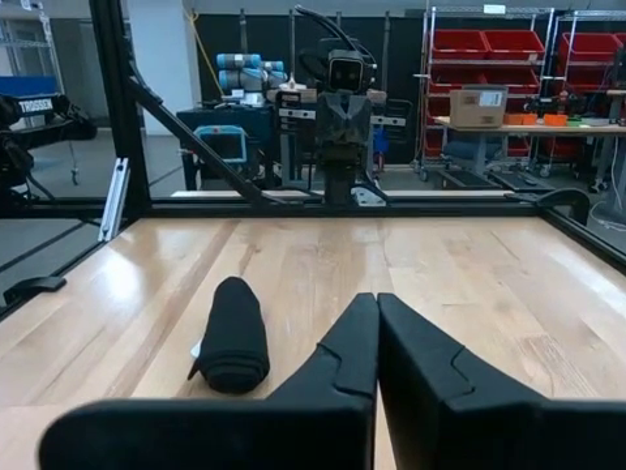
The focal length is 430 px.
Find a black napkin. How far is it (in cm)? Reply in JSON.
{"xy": [234, 359], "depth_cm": 34.2}
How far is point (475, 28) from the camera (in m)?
3.42
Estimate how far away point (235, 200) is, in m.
0.76
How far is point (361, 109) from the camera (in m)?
0.56
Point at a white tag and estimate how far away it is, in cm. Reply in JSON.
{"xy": [491, 97], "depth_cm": 253.8}
